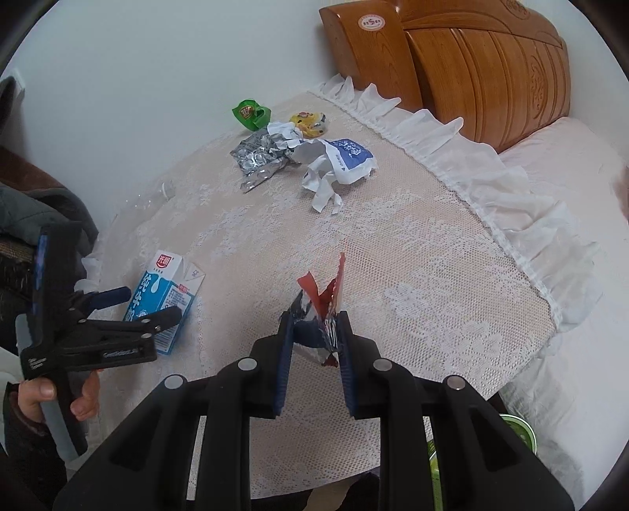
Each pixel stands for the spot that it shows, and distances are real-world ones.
direct distance point (144, 285)–point (513, 203) ... 39.7 centimeters
which farther point (513, 203) vs point (190, 336) ... Point (190, 336)
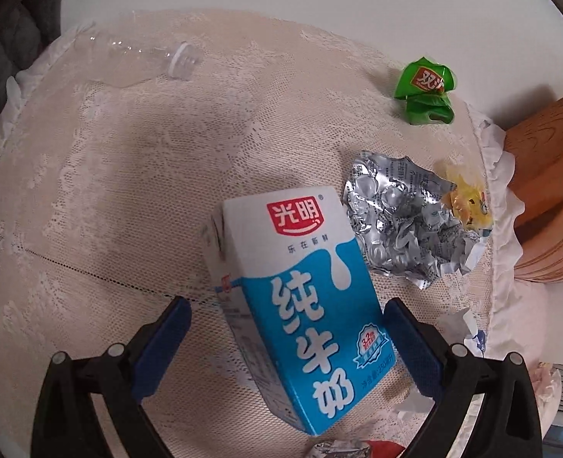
direct distance point (397, 316)–point (208, 157) ... 14.2 centimeters
which farther point (136, 101) vs point (262, 52) ... Point (262, 52)
